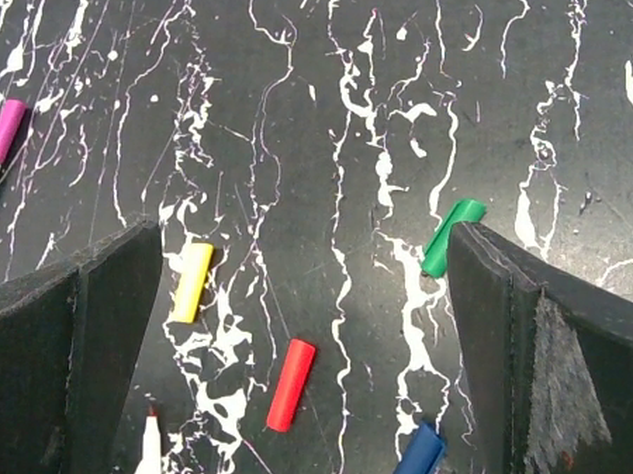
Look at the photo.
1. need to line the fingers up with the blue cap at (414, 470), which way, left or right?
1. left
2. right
2
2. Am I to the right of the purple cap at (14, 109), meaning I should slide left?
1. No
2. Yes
2
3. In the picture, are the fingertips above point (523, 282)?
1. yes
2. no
1
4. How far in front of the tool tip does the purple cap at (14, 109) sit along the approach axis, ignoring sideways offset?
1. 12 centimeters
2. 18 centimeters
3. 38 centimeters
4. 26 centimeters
2
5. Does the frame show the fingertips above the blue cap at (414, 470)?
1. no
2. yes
2
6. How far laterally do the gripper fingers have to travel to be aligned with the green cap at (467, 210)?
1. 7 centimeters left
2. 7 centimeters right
2
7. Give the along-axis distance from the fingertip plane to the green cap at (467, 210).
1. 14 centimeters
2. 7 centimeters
2
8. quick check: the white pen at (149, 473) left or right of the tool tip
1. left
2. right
1
